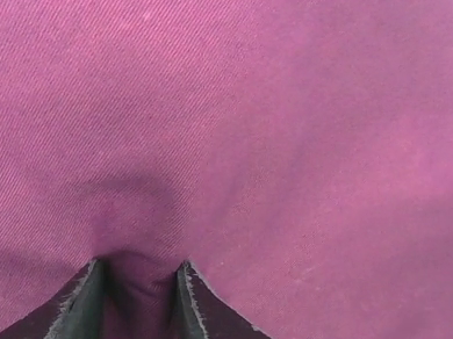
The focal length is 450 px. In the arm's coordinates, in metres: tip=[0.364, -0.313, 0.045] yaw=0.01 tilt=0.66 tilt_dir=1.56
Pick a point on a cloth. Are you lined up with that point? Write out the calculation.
Cloth: pixel (33, 92)
Going straight down, the gripper lands at: (140, 266)
Error right in the picture ≈ -0.031 m
Error up in the picture ≈ 0.055 m
Picture right, in the arm's axes = (cos(yaw), sin(yaw)) = (cos(0.01), sin(0.01)) = (1.000, 0.010)
Picture up, in the arm's axes = (-sin(yaw), cos(yaw)) = (-0.010, 1.000)
Move = error right × picture right + error up × picture up = -0.031 × (1.000, 0.010) + 0.055 × (-0.010, 1.000) = (-0.032, 0.055) m
Goal = tip + move = (0.364, -0.313) + (-0.032, 0.055) = (0.332, -0.258) m
Distance to move = √((-0.032)² + 0.055²) = 0.064 m
Lined up (within 0.02 m)? 0.064 ≥ 0.02, so no
